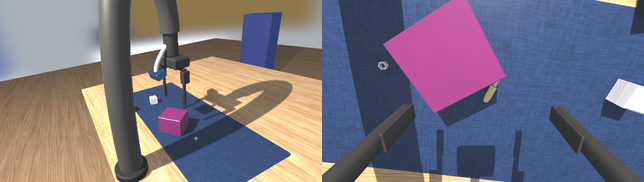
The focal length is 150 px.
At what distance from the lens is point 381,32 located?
0.592 ft

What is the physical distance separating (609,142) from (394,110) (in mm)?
334

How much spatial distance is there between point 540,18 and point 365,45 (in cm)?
21.5

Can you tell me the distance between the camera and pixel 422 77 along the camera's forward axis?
0.452 ft

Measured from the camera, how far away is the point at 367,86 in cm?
20.5

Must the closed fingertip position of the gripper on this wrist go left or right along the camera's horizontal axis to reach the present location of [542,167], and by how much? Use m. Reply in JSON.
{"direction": "right", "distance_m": 0.103}

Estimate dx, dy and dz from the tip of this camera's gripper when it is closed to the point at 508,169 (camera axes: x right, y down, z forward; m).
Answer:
(0.044, 0.119, 0.142)

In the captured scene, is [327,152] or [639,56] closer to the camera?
[639,56]

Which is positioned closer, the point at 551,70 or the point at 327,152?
the point at 551,70

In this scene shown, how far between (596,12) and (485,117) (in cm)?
19.0

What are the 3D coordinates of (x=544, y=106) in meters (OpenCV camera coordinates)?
(0.089, 0.023, 0.216)

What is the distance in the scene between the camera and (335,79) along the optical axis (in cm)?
20.1

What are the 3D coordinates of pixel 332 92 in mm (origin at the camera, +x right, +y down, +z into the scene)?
(-208, 2, 208)

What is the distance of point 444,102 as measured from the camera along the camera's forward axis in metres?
0.147

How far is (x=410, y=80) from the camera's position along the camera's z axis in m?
0.139

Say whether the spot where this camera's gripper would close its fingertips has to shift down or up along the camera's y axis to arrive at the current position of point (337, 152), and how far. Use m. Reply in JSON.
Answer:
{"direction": "down", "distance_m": 0.084}

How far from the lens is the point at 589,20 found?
177 millimetres

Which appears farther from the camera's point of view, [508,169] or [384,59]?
[508,169]

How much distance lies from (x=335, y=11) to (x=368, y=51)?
0.171 ft

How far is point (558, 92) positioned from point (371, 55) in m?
0.251

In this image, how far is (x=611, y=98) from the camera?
0.663ft

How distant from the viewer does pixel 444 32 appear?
0.407 feet

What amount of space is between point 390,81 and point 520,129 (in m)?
0.198

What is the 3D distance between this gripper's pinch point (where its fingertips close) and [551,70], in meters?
0.129

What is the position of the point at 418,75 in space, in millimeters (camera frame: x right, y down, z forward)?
(-59, -14, 137)
